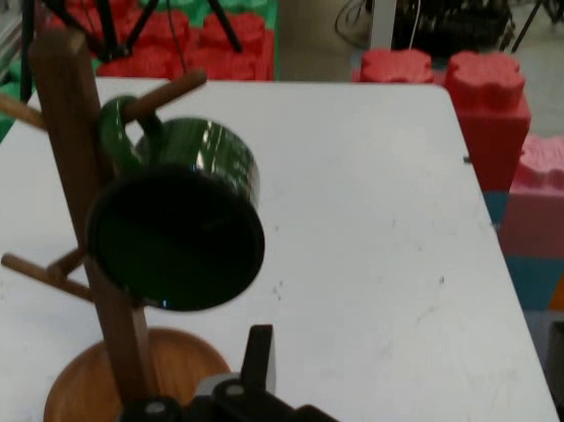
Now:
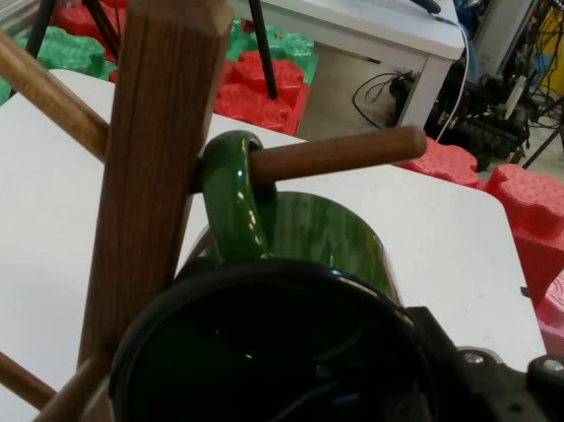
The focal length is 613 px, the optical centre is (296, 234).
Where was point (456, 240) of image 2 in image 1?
[406, 133]
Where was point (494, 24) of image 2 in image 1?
out of view
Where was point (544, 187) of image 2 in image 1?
[494, 65]
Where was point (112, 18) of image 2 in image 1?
[83, 19]
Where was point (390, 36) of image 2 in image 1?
out of view
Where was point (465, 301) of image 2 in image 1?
[415, 180]
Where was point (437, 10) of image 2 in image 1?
out of view
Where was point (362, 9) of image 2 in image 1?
out of view
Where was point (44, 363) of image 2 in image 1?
hidden
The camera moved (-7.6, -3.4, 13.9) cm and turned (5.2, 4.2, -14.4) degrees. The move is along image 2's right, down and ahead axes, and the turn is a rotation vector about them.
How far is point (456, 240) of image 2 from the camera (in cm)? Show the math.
Same point in image 1: (406, 133)
Lens distortion: small
With the camera's turn undone = (406, 133) rotated by (-5.2, -4.2, 14.4) degrees = (374, 214)
Parallax in x = 374 - 456 = -82 px
Pixels from centre = 374 - 296 = 78 px
Depth = (focal length × move right - pixels from centre × move ahead) / parallax = (613 × (-7.6) - 78 × 13.9) / (-82) = (-4658.8 - 1084.2) / (-82) = -5743 / (-82) = 70.0 cm
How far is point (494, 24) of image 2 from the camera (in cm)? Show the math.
Same point in image 1: out of view, so can't triangulate
Depth ≈ 210.1 cm
